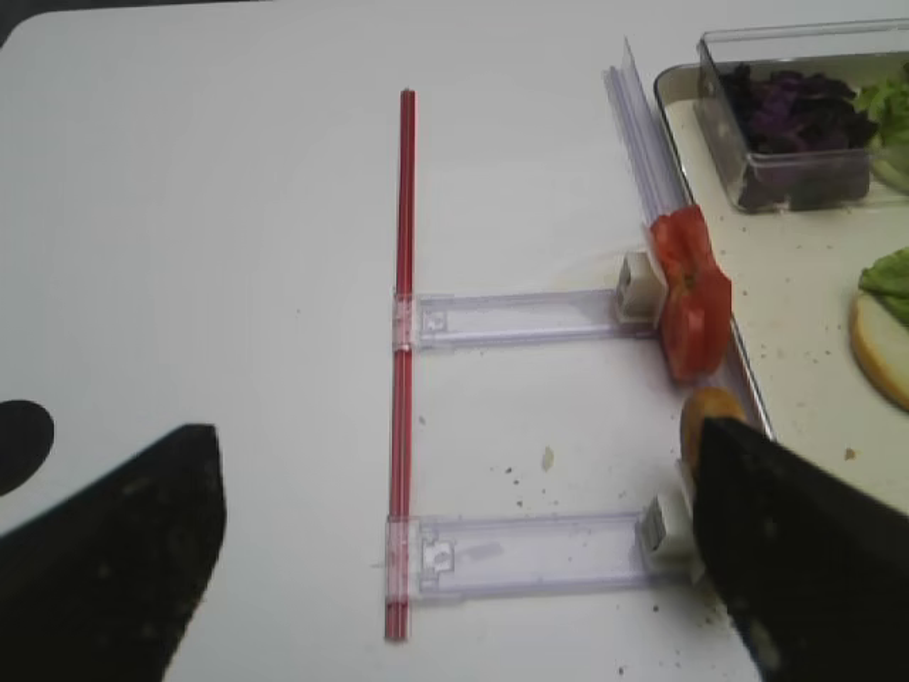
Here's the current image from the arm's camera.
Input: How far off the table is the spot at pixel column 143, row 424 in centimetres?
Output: Its height is 0.0 centimeters.
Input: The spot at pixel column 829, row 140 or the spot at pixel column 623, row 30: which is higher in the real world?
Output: It's the spot at pixel column 829, row 140.
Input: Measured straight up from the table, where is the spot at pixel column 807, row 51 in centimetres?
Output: Its height is 3.6 centimeters.
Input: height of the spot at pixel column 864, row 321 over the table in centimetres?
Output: Its height is 1.6 centimeters.
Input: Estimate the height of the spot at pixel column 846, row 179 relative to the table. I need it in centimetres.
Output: Its height is 2.7 centimeters.
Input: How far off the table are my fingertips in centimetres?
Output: I'd estimate 22.8 centimeters.
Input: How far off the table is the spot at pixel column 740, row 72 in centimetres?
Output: It's 3.4 centimeters up.
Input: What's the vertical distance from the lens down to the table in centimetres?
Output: It's 34.2 centimeters up.
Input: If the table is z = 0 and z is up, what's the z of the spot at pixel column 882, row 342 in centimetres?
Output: Its height is 1.6 centimeters.
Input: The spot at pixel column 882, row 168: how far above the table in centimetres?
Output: Its height is 3.1 centimeters.
